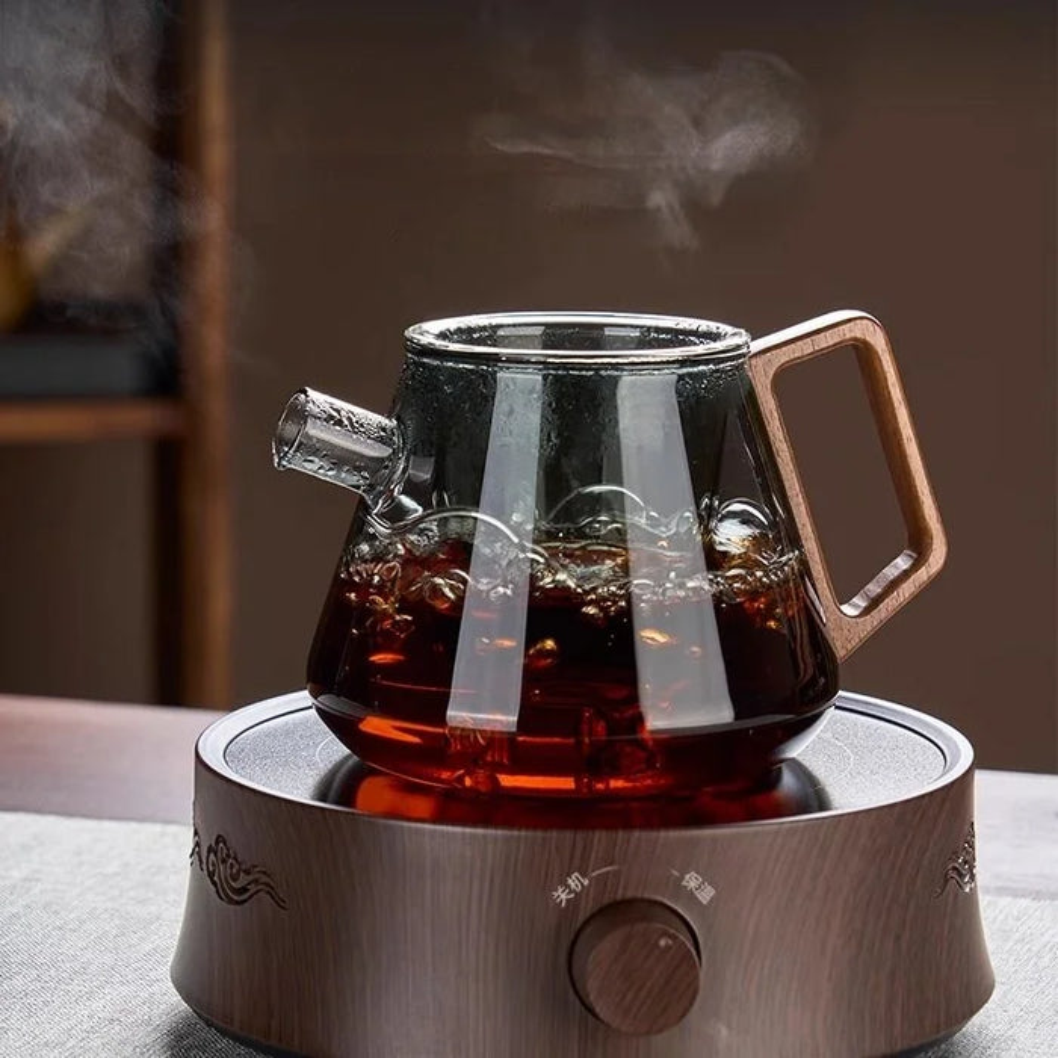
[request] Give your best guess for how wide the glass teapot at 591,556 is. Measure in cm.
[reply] Approximately 16 centimetres
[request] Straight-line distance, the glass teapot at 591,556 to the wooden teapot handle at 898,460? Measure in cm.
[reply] Approximately 13 centimetres
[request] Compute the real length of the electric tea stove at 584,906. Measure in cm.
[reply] Approximately 20 centimetres
